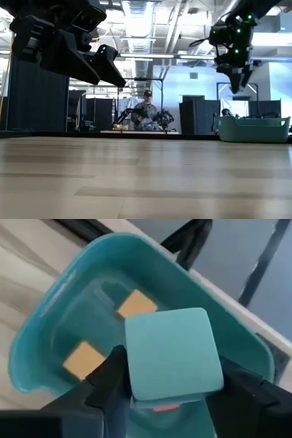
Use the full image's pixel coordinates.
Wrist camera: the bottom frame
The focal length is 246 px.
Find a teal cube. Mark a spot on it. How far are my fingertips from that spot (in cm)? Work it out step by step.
Where the fingertips would meet: pixel (167, 359), depth: about 10.9 cm
Teal cube: pixel (172, 354), depth: about 8.4 cm
Ahead = object depth - fingertip depth = 8.4 - 10.9 = -2.5 cm
Right of the fingertips: about -0.1 cm
Down from the fingertips: about -0.6 cm
Distance = sqrt(ahead^2 + right^2 + down^2) = sqrt((-2.5)^2 + (-0.1)^2 + (-0.6)^2) = 2.6 cm
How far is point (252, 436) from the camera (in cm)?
6.4
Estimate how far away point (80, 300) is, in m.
0.25
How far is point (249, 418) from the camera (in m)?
0.07
